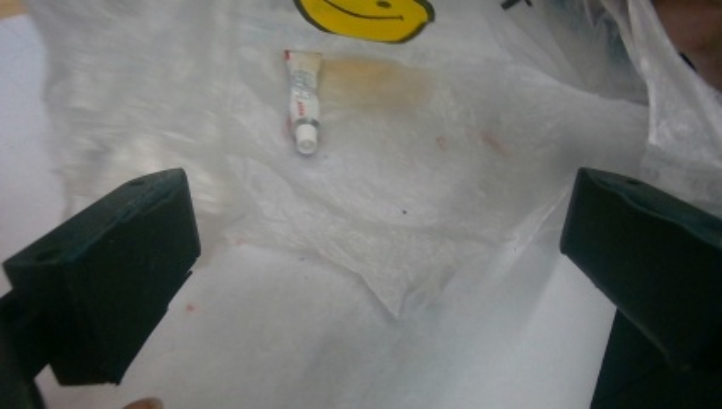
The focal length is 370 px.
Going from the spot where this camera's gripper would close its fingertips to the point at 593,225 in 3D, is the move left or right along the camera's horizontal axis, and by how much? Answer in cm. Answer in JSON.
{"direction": "right", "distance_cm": 4.3}

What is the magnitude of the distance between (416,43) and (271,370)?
32.5cm

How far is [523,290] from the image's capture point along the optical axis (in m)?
0.217

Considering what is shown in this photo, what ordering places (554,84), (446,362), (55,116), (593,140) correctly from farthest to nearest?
(554,84) → (593,140) → (55,116) → (446,362)

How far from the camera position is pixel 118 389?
0.157 meters

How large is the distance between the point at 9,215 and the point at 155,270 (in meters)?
0.194

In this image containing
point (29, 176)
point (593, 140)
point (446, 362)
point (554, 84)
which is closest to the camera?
point (446, 362)

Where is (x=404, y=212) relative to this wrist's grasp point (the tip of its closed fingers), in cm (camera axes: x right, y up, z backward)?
(2.3, -0.9, -13.2)

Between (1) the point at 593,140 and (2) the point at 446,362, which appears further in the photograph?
(1) the point at 593,140

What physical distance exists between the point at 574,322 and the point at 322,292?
0.145 m

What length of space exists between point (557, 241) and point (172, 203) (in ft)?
0.791

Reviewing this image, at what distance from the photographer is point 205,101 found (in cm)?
26.5

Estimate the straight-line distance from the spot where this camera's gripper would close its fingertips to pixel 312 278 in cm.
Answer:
10.9

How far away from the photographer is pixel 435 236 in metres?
0.232

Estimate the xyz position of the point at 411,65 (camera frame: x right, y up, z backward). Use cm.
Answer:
(4.6, 13.0, -34.5)

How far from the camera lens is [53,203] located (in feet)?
0.668

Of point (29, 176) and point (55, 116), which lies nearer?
point (29, 176)

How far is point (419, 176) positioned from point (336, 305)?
0.114 m

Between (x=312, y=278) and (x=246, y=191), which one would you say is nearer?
(x=312, y=278)

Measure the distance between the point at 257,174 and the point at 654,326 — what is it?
21.6cm

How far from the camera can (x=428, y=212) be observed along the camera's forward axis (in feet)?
0.798

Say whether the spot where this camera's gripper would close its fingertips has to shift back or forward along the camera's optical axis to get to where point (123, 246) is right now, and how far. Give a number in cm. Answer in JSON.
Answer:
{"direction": "back", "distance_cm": 4.7}

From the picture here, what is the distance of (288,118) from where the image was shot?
0.274 m

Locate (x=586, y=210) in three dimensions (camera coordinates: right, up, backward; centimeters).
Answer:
(4.8, -0.1, -7.8)

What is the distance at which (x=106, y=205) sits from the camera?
0.215 feet

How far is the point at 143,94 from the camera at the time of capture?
0.833 feet

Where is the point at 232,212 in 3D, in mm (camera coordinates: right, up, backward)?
(-77, -4, -221)
